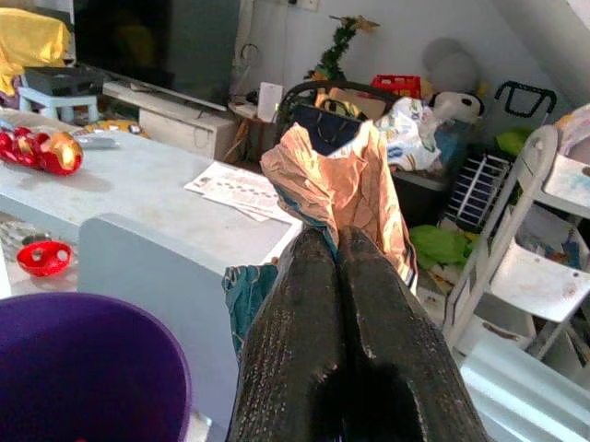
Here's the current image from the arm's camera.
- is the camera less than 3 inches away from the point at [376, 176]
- no
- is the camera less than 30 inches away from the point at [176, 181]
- no
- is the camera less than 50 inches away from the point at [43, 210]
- yes
